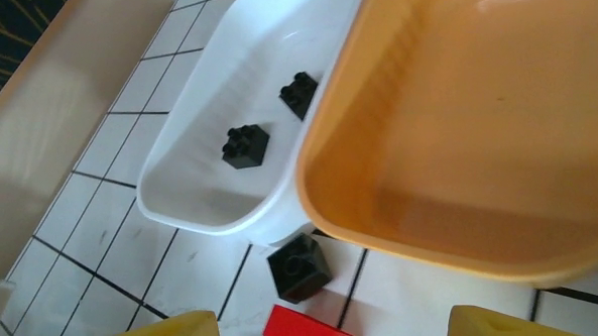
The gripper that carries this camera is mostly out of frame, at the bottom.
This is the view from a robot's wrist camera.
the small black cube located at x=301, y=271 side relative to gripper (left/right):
Left
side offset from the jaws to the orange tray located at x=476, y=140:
Right: 3.6 in
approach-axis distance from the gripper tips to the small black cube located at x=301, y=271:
5.1 in
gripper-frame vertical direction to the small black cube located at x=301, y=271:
Down
